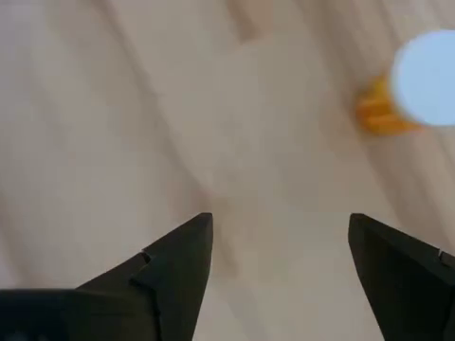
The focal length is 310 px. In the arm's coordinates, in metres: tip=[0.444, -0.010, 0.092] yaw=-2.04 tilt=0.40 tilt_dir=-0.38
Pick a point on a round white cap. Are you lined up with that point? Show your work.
Round white cap: pixel (442, 74)
Where the gripper would land: (277, 205)
Offset right in the image ≈ 0.070 m
Offset up in the image ≈ 0.063 m
Image right, in the arm's axes = (cos(yaw), sin(yaw)) = (cos(-2.04), sin(-2.04)) = (-0.452, -0.892)
Image up, in the arm's axes = (-sin(yaw), cos(yaw)) = (0.892, -0.452)
Move = offset right × image right + offset up × image up = 0.070 × (-0.452, -0.892) + 0.063 × (0.892, -0.452) = (0.025, -0.091) m
Goal = tip + move = (0.444, -0.010) + (0.025, -0.091) = (0.469, -0.101) m
Length of the move = √(0.025² + (-0.091)²) = 0.094 m
Lined up (within 0.02 m)? 0.094 ≥ 0.02, so no
